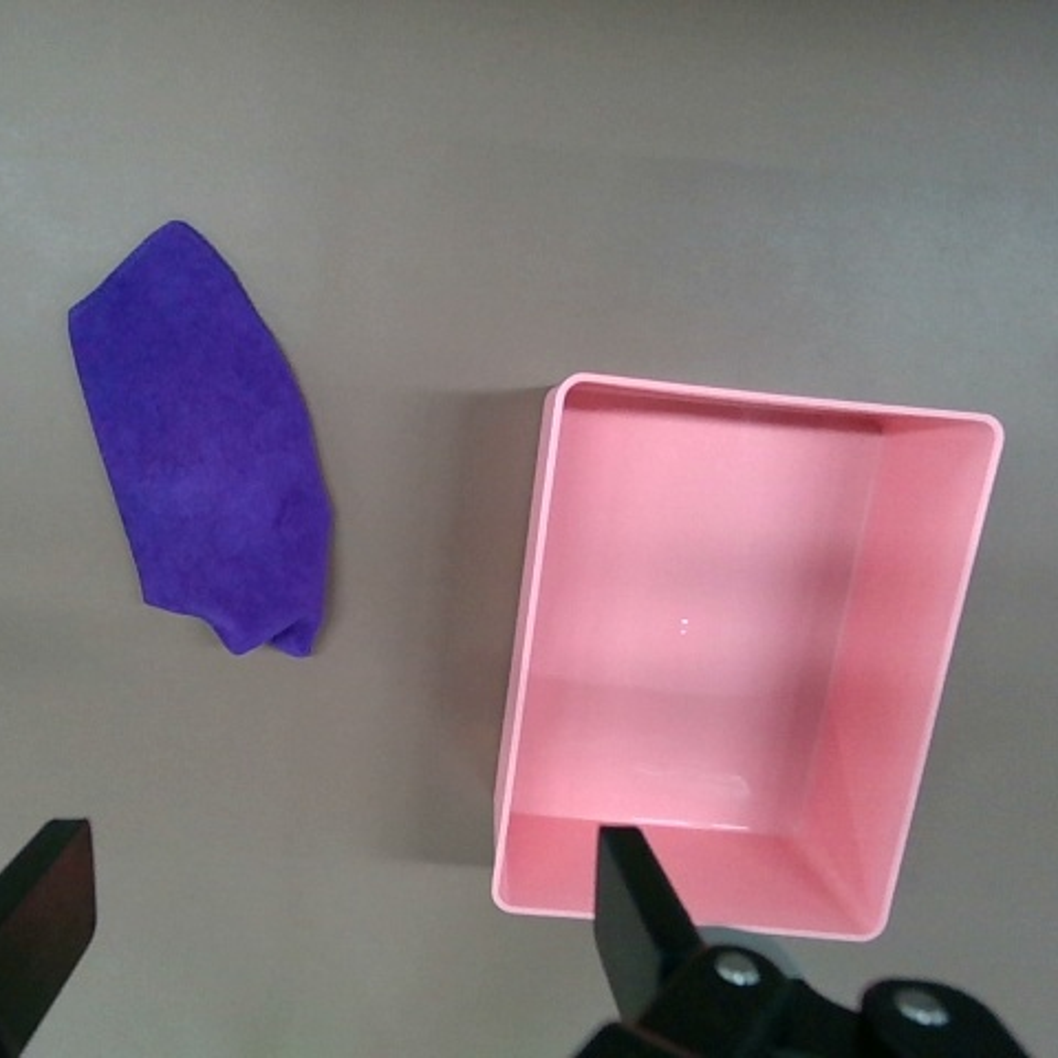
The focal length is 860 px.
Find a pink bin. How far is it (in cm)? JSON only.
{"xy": [746, 571], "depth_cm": 56.4}
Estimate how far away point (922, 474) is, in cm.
50.8
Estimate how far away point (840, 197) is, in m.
0.518
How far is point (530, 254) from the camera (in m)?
0.527
